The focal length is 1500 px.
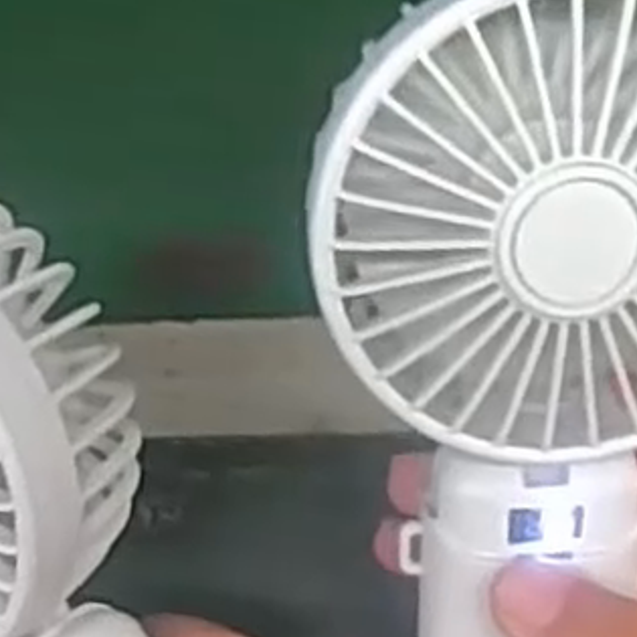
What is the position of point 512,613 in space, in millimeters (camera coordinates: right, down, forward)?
(37, 57, 286)

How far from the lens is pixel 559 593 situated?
28.2 centimetres

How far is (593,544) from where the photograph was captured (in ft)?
0.962

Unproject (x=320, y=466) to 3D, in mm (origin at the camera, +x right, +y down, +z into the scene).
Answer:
(1, 37, 376)

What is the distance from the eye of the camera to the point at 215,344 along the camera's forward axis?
1.278ft

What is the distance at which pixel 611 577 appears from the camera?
0.294m

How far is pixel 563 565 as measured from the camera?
0.288 metres

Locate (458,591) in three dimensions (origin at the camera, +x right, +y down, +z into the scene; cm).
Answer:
(2.8, 5.4, 29.4)

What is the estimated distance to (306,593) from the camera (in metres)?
0.376

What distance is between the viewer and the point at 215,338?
1.278ft

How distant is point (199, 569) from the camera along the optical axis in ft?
1.218

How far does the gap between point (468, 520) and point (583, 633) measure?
0.031 meters

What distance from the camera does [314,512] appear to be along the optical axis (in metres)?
0.376
